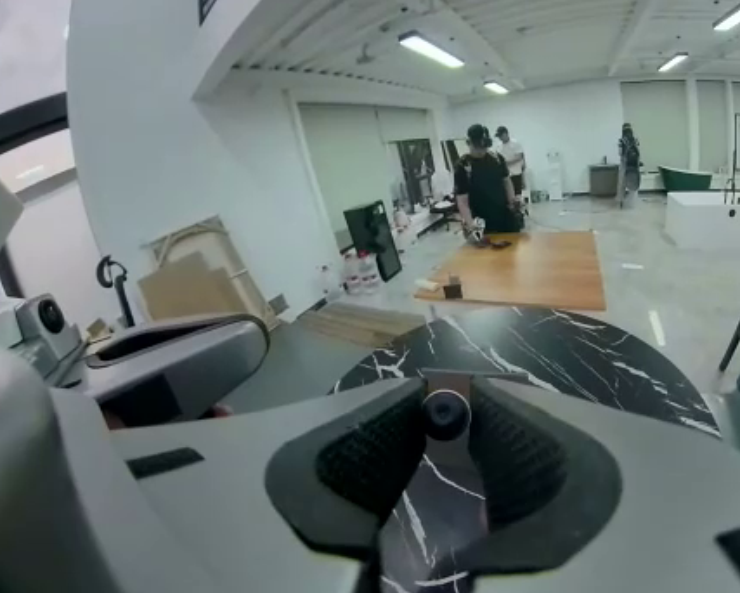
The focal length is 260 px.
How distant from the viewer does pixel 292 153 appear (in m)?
3.12

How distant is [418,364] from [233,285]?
250.9cm

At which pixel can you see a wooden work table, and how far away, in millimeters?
[543,266], 1341 millimeters

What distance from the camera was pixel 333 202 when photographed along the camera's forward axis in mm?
3827

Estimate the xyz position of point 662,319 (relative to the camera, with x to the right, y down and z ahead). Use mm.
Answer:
(2332, 328, 1322)

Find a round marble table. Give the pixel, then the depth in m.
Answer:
(581, 344), 0.497 m

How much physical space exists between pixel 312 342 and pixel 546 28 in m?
4.59

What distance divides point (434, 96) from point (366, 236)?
4164 millimetres

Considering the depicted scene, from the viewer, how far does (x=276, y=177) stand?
3.06m

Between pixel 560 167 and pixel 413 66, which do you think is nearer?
pixel 413 66

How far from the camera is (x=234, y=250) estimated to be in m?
2.73

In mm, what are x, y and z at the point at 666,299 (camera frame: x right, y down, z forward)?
(2632, 168, 1439)

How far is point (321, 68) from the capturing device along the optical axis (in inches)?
109.66

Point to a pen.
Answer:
(446,413)

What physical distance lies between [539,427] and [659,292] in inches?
118.39

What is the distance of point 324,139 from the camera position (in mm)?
3525

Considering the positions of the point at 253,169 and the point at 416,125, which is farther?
the point at 416,125

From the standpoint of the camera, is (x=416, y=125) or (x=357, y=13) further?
(x=416, y=125)

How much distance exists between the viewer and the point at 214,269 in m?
2.57

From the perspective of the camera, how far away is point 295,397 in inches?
76.80
